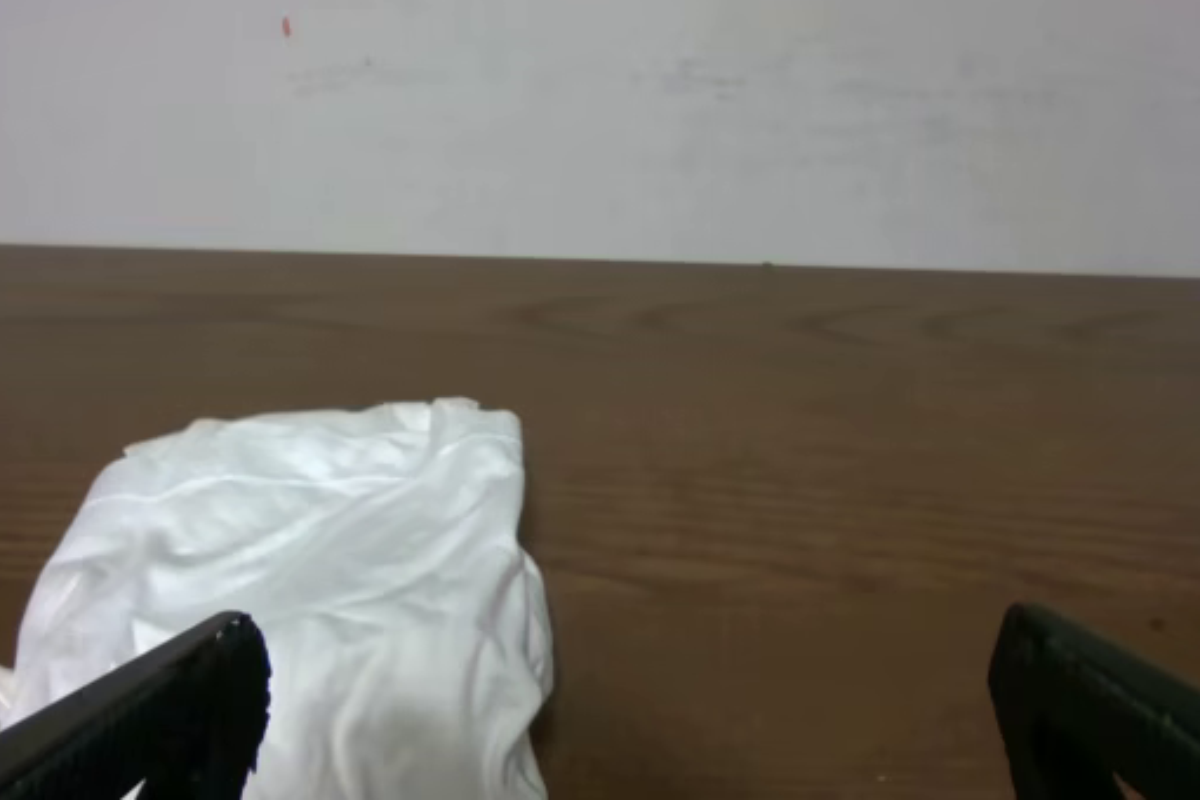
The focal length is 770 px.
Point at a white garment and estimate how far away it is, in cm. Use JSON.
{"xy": [309, 518], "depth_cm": 28.0}
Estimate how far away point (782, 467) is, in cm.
40.0
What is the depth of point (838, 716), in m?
0.274
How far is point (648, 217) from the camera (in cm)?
60.4
